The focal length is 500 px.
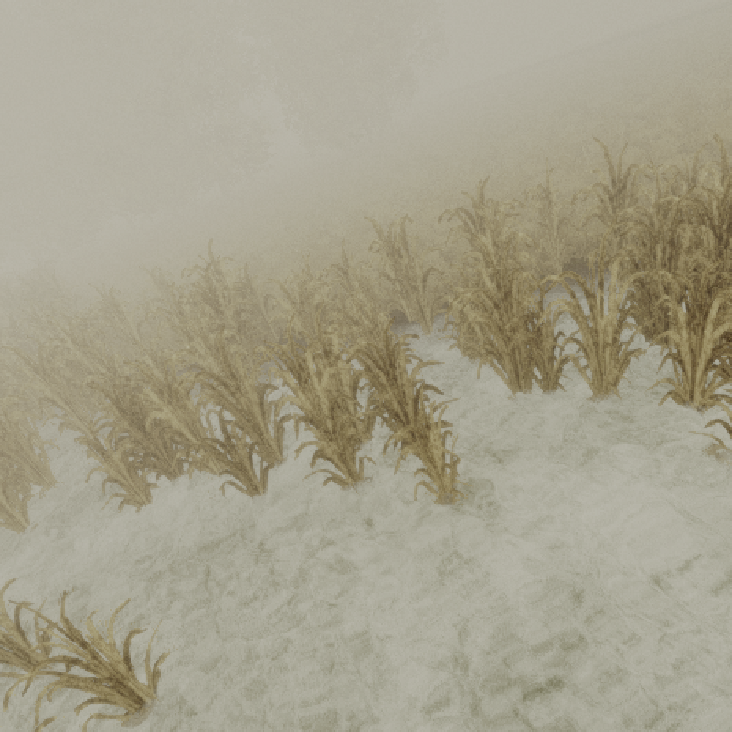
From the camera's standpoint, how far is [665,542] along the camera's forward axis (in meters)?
3.99

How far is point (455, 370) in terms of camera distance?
692 cm

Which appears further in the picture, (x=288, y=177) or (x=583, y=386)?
(x=288, y=177)

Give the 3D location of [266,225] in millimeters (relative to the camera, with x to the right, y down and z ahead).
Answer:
(-3763, -5377, 19774)

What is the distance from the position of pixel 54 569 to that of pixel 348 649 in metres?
4.26

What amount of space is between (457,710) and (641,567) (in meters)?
1.81

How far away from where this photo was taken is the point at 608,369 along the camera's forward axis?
509cm

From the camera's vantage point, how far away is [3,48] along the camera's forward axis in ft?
92.1

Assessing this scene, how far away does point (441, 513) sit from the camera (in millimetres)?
4997

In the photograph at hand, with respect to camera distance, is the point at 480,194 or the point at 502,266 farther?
the point at 480,194

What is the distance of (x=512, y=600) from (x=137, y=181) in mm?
31568

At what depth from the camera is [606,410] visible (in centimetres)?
536

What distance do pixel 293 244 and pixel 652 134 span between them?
9987 millimetres

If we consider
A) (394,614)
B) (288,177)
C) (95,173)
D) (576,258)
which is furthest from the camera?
(288,177)

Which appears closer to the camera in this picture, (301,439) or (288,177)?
(301,439)

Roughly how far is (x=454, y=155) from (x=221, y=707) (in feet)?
62.1

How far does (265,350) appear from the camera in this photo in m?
5.28

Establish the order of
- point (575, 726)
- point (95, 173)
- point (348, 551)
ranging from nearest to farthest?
1. point (575, 726)
2. point (348, 551)
3. point (95, 173)

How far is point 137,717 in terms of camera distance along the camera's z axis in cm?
401

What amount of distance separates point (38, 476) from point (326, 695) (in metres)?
5.99

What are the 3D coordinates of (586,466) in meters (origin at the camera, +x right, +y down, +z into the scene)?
(2.20, 1.00, 4.87)

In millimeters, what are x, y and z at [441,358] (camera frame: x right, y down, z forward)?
(1123, -106, 7308)

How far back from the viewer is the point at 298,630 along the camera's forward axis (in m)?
4.48
